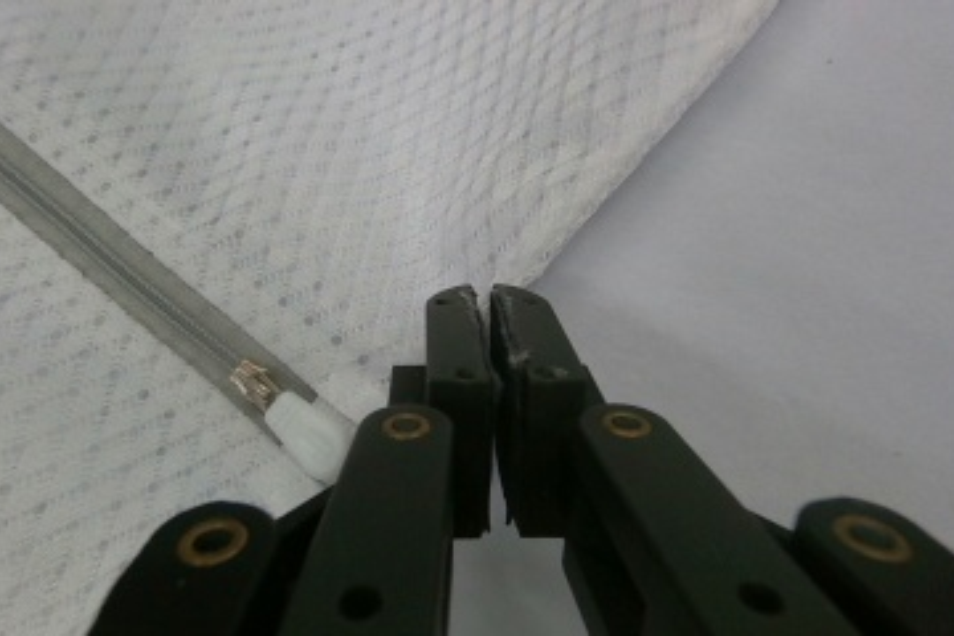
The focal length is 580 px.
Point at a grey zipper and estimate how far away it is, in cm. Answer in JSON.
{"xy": [3, 160], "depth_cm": 15.7}
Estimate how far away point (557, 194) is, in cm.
12.0
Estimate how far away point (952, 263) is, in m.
0.110
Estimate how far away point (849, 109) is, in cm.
12.4
